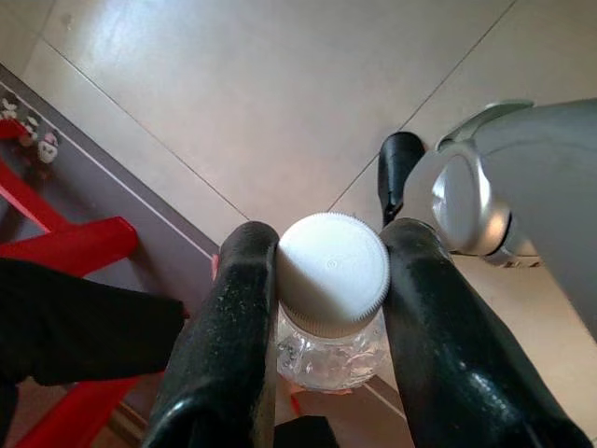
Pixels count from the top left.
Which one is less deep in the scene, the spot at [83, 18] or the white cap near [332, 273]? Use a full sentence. Between the spot at [83, 18] and the white cap near [332, 273], the lens is nearest to the white cap near [332, 273].
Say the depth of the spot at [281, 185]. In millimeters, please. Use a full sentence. From the lens, the spot at [281, 185] is about 656mm away.
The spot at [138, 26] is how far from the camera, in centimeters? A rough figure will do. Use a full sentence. The spot at [138, 26] has a depth from the camera of 63cm.
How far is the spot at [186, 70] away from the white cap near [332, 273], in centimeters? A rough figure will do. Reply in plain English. Straight-line distance, the spot at [186, 70] to the white cap near [332, 273]: 64cm.
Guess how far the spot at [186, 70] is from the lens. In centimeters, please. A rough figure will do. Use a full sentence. The spot at [186, 70] appears at a camera distance of 63cm.
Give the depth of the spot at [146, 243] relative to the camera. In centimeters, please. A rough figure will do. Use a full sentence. Measured from the camera, the spot at [146, 243] is 74cm away.
